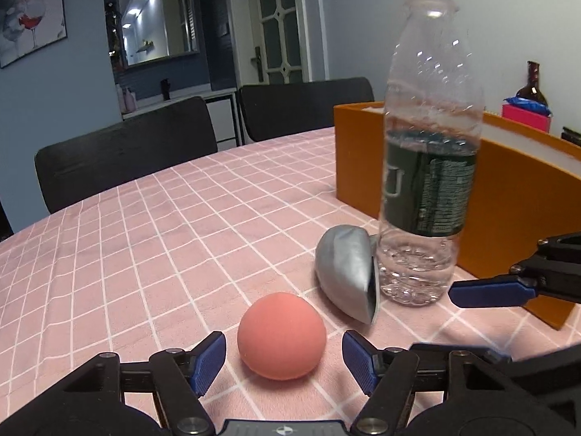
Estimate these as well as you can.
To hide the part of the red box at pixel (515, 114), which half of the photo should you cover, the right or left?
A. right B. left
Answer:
A
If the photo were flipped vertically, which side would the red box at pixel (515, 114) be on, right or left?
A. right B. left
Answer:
A
